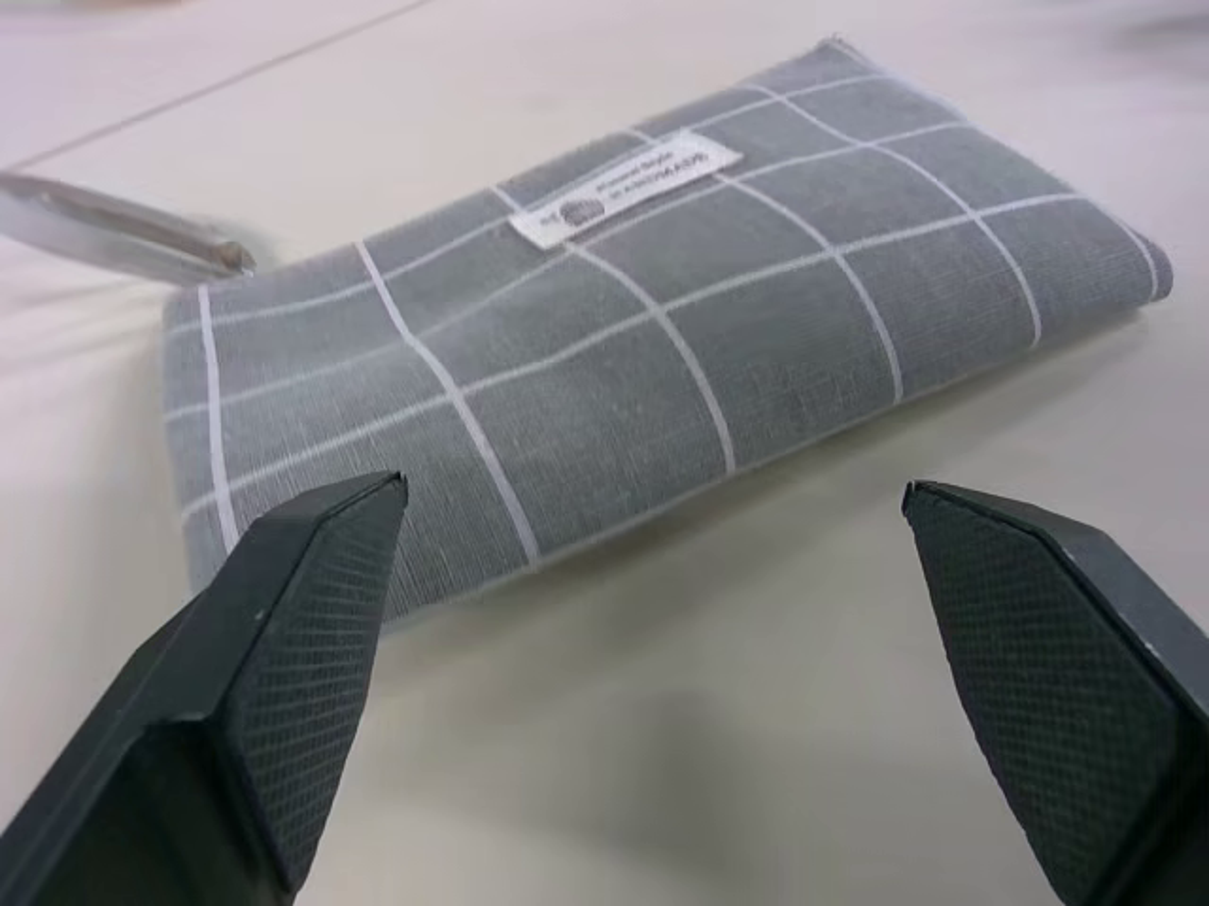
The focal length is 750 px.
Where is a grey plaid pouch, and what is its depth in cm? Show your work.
Pixel: (879, 255)
Edge pixels: (182, 500), (1033, 165)
Size in pixels = √((1033 − 182)² + (500 − 165)²) = 915 px
True size ≈ 20.0 cm
Distance = focal length × true size ÷ size in pixels = 750 × 20.0 ÷ 915 = 16.4 cm
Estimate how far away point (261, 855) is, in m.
0.063
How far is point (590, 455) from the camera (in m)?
0.135
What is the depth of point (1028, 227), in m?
0.158
